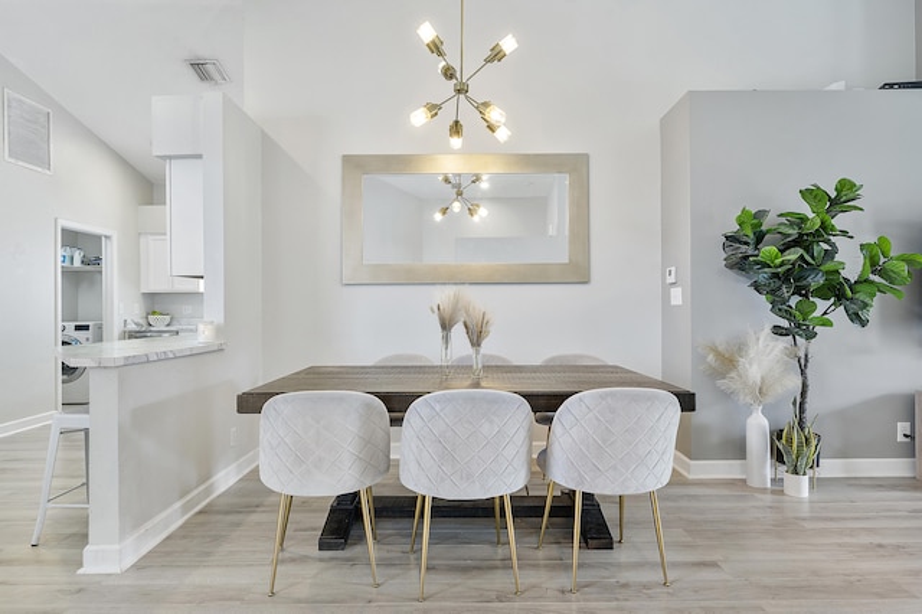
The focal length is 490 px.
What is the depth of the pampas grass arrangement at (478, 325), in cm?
239.5
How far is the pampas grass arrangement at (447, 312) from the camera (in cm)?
242.0
